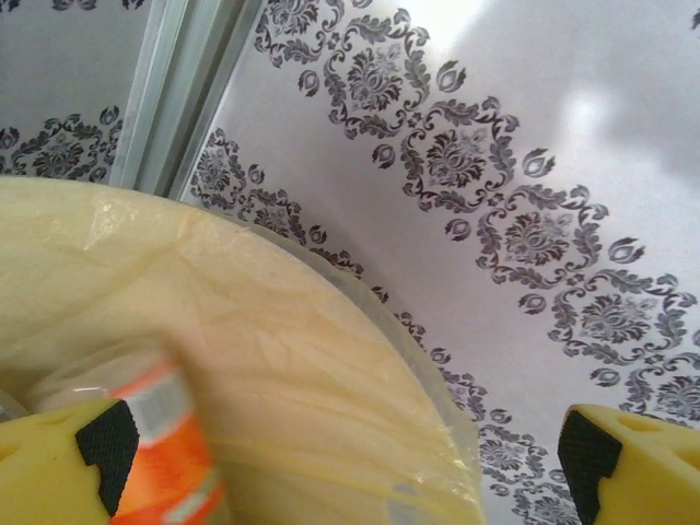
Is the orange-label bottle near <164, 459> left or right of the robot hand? Should be left.
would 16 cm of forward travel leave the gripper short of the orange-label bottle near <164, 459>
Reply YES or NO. NO
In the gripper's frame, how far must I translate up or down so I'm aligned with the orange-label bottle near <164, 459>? You'd move 9.7 cm down.
